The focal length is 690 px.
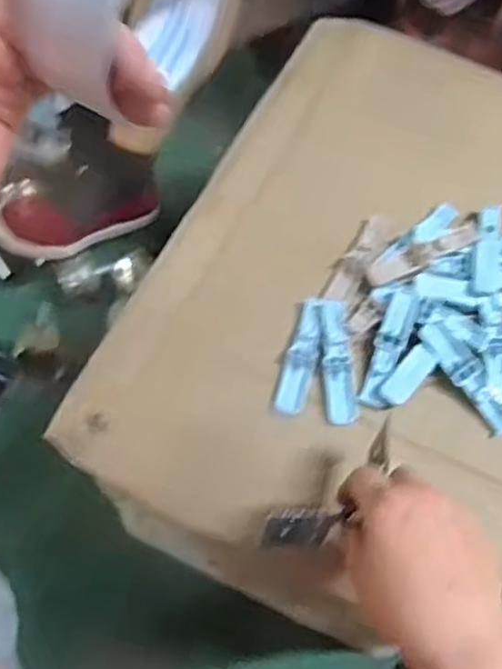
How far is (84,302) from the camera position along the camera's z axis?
0.904 metres

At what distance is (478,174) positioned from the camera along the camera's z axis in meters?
0.648

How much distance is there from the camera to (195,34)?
0.287 m

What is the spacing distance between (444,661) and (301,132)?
48.8cm

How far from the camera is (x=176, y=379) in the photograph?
53.9 cm

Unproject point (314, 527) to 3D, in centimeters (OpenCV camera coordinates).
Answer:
(3.7, 11.4, 39.9)

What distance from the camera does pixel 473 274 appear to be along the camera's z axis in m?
0.553

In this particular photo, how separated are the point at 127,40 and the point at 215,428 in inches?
13.16

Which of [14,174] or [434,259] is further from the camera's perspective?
[14,174]

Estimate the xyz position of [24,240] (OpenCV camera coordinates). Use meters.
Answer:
(-0.270, -0.112, 0.846)

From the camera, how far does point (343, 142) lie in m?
0.663

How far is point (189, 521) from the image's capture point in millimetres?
487

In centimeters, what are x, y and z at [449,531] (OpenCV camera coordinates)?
(10.2, 10.1, 34.2)

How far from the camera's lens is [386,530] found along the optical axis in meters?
0.336

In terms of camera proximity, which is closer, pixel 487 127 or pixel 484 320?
pixel 484 320

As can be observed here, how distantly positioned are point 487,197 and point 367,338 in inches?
8.34

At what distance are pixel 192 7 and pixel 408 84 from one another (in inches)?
17.41

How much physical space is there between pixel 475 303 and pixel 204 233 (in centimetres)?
23.5

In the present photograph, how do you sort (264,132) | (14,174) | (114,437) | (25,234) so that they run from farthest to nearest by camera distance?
(14,174)
(25,234)
(264,132)
(114,437)

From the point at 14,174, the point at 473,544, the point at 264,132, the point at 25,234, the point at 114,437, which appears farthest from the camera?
the point at 14,174

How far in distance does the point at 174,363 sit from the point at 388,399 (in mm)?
169

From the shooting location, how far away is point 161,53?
29.0 cm

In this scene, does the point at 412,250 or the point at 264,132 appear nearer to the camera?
the point at 412,250
